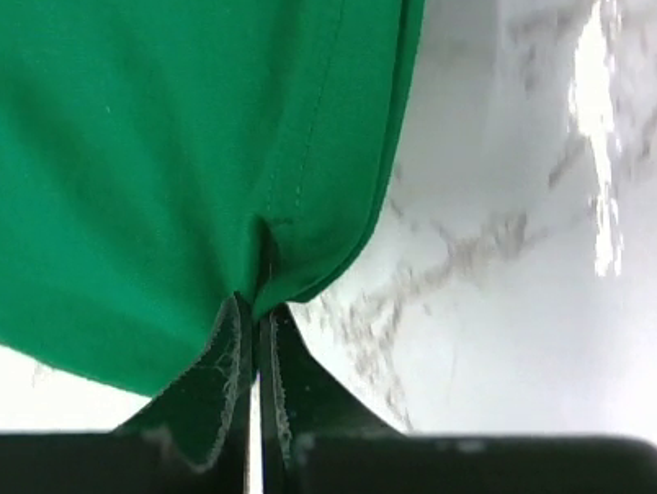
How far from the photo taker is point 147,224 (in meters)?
0.191

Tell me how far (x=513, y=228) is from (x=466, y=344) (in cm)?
3.9

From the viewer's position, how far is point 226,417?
81mm

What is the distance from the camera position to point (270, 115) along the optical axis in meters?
0.167

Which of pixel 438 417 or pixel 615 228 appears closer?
pixel 615 228

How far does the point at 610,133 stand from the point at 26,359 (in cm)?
21.8

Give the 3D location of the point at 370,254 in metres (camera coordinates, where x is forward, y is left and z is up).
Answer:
(0.186, -0.012, -0.002)

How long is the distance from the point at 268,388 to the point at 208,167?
0.324 feet

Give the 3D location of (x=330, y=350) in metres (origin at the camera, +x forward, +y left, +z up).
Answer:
(0.203, 0.000, -0.033)

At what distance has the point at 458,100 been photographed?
0.528 feet

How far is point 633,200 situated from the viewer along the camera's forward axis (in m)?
0.161

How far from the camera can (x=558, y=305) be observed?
17.7 centimetres

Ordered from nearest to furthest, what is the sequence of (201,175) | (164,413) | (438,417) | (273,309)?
(164,413) < (273,309) < (201,175) < (438,417)

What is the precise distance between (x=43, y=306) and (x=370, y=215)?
0.130 metres

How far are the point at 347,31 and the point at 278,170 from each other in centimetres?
3.9

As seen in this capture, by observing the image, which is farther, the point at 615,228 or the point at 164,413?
the point at 615,228

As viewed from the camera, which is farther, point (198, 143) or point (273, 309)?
point (198, 143)

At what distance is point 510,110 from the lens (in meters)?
0.159

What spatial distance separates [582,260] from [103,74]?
14.1 cm

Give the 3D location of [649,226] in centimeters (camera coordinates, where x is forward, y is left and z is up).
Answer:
(16.3, -7.8, 0.5)

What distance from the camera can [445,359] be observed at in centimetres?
19.4

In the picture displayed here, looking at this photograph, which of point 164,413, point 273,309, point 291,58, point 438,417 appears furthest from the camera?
point 438,417

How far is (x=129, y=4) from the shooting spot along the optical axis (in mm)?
168
